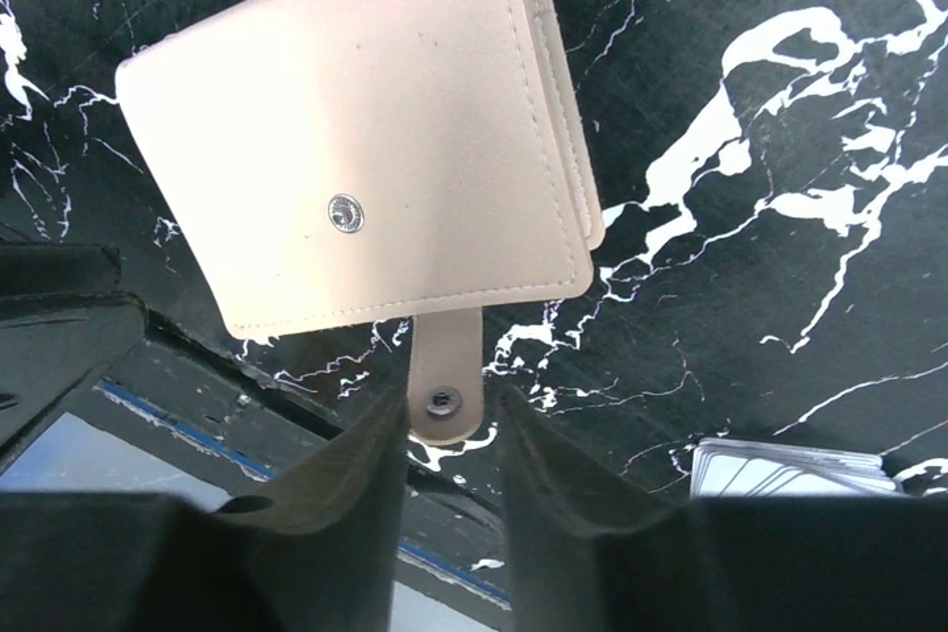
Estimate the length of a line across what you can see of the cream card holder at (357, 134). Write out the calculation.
Real size: about 9.7 cm
Edges: (197, 256), (589, 164)
Apparent size = sqrt((589 - 197)^2 + (256 - 164)^2) = 403 px
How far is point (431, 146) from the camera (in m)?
0.112
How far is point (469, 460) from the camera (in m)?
0.249
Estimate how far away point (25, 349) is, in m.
0.134
